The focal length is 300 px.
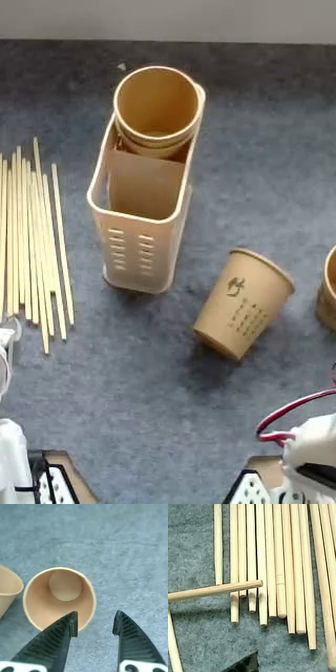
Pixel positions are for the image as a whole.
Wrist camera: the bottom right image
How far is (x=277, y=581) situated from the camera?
190 mm

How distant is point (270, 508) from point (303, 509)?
23 mm

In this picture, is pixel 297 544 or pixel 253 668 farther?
pixel 297 544

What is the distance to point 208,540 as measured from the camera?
226 millimetres

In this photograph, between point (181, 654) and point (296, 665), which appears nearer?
point (296, 665)

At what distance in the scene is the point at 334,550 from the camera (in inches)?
7.36

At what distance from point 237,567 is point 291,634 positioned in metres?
0.058

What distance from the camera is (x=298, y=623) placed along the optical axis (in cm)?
17.5

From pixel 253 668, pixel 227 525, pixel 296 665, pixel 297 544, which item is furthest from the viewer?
pixel 227 525

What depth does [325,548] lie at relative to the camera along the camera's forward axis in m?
0.188

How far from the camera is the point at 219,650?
0.622 feet

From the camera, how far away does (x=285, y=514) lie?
205 mm

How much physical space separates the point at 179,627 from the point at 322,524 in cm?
11.5

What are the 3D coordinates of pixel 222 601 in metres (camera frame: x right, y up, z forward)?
(-0.020, -0.009, 0.203)

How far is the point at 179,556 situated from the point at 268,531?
6.8 cm

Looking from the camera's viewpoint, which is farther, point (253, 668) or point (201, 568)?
point (201, 568)

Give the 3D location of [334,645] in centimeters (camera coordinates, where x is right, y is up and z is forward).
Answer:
(4.6, -3.2, 16.5)

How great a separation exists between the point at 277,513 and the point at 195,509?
67 millimetres

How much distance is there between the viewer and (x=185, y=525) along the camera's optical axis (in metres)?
0.236

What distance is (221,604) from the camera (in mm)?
202

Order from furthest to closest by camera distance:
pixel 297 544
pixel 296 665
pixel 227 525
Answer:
1. pixel 227 525
2. pixel 297 544
3. pixel 296 665

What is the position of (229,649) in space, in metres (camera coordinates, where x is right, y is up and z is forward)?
(-0.014, -0.038, 0.188)
